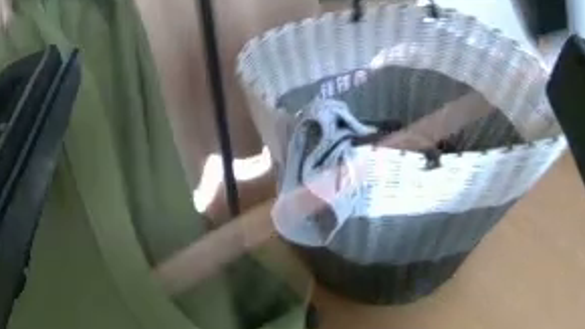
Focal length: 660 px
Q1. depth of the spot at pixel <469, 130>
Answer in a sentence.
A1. I'd estimate 127.8 cm.

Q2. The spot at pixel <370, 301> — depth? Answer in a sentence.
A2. The depth is 129.9 cm.

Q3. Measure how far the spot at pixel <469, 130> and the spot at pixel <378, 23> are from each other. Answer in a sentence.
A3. It comes to 28.5 cm.

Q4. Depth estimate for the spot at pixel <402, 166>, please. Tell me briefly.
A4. 95.4 cm, roughly.

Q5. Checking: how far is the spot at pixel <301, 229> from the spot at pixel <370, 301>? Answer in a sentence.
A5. They're about 38.3 cm apart.

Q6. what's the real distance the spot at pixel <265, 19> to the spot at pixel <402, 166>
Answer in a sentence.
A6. The distance is about 44.7 cm.

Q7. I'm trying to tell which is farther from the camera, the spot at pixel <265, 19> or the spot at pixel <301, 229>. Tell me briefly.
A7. The spot at pixel <265, 19>.

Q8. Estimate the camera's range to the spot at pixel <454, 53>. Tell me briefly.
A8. Somewhere near 118.2 cm.

